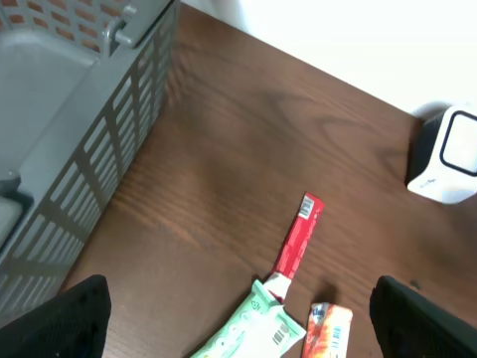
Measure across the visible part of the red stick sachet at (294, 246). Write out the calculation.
Physical size ≈ 14.8 cm
Edges: (273, 294), (316, 197)
Apparent size = √((316 − 273)² + (294 − 197)²) = 106 px
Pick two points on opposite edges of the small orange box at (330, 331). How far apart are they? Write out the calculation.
Physical size ≈ 5.1 cm
Edges: (307, 328), (348, 335)
Apparent size = √((348 − 307)² + (335 − 328)²) = 42 px
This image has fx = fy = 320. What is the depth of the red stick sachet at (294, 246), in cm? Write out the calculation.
Distance from the camera = focal length × physical size / apparent size = 320 × 14.8 / 106 = 44.7 cm
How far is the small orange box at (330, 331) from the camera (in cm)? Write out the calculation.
Distance from the camera = focal length × physical size / apparent size = 320 × 5.1 / 42 = 38.9 cm
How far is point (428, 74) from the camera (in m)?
0.48
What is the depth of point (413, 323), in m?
0.07
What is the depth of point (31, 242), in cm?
18.7
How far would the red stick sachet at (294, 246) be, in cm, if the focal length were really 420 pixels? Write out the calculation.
Distance from the camera = focal length × physical size / apparent size = 420 × 14.8 / 106 = 58.6 cm
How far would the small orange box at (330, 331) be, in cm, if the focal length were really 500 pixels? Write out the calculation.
Distance from the camera = focal length × physical size / apparent size = 500 × 5.1 / 42 = 60.7 cm
